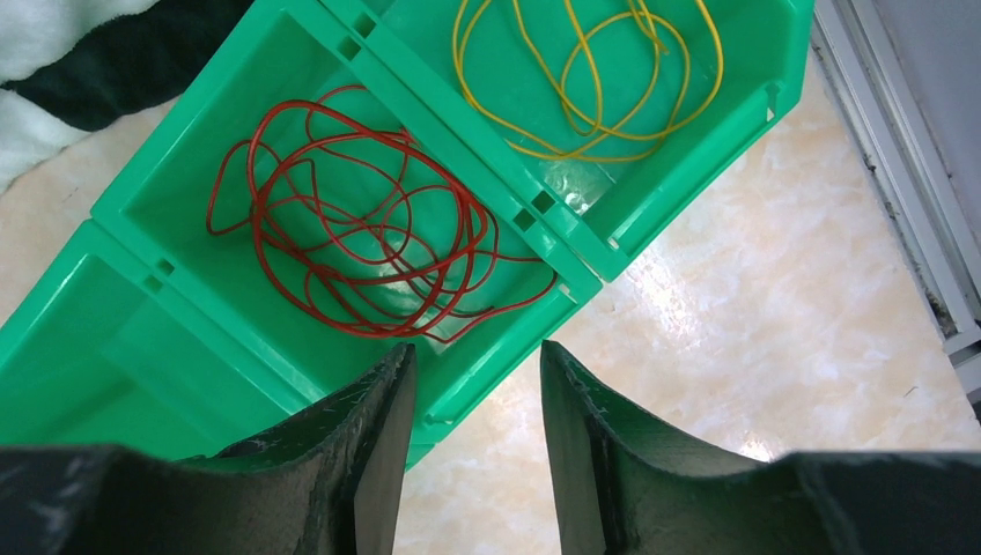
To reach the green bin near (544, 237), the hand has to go right.
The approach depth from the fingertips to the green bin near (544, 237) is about 0.056 m.
